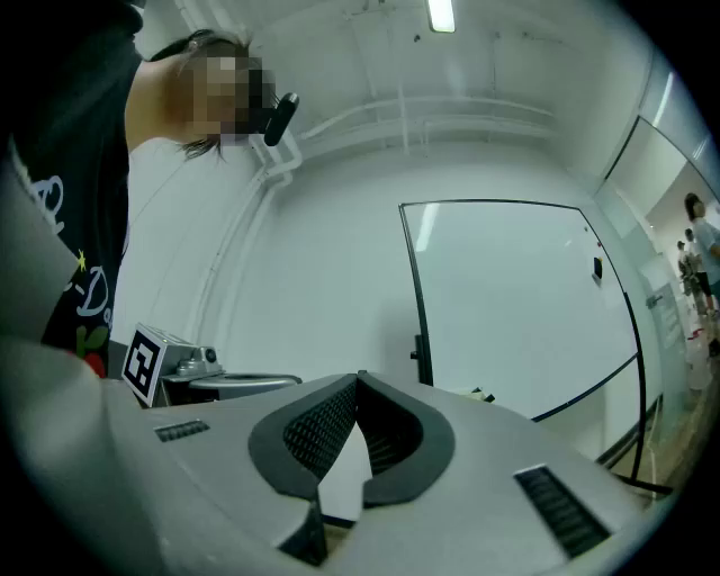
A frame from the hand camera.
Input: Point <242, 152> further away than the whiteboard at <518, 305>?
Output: Yes.
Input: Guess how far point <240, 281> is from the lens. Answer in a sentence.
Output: Relative to the camera, point <240, 281> sits at a depth of 104.2cm.
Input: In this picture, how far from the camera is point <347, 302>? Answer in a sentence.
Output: The estimated depth of point <347, 302> from the camera is 102.4cm.
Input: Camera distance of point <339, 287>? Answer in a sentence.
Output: Looking through the camera, point <339, 287> is about 107.4cm away.
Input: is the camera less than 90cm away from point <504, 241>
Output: Yes.
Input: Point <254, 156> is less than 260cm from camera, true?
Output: Yes.
